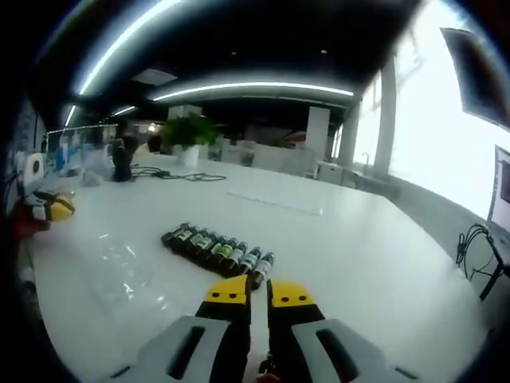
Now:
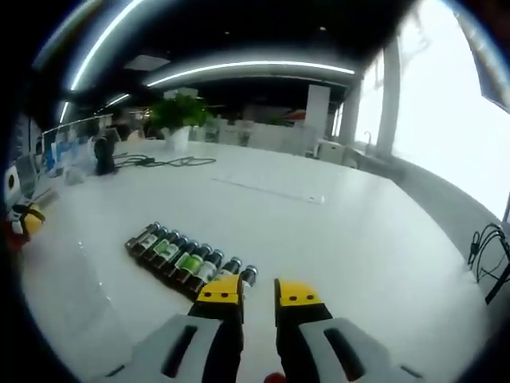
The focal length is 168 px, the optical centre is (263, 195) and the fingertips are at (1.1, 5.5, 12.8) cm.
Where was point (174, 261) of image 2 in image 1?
[209, 248]
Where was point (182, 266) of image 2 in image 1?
[217, 251]
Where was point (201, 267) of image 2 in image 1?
[232, 253]
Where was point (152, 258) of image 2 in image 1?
[189, 247]
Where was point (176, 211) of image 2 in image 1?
[199, 217]
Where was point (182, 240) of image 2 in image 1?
[212, 235]
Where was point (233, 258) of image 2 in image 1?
[256, 247]
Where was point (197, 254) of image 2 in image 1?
[227, 244]
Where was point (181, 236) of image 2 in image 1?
[211, 232]
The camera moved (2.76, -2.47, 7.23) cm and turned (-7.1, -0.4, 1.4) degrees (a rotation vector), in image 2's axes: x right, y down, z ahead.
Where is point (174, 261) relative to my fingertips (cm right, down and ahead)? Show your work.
In image 1: (209, 248)
Lens distortion: too large to triangulate
Depth ≈ 16.3 cm
Right of the camera ≈ -10.2 cm
Down from the camera ≈ 7.6 cm
Offset = (right, down, depth) - fingertips = (-10.2, 7.6, 16.3) - (1.1, 5.5, 12.8) = (-11.3, 2.1, 3.5) cm
Between the fingers? no
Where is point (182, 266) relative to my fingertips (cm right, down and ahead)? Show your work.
In image 1: (217, 251)
Lens distortion: too large to triangulate
Depth ≈ 15.9 cm
Right of the camera ≈ -9.0 cm
Down from the camera ≈ 7.8 cm
Offset = (right, down, depth) - fingertips = (-9.0, 7.8, 15.9) - (1.1, 5.5, 12.8) = (-10.1, 2.3, 3.1) cm
Between the fingers? no
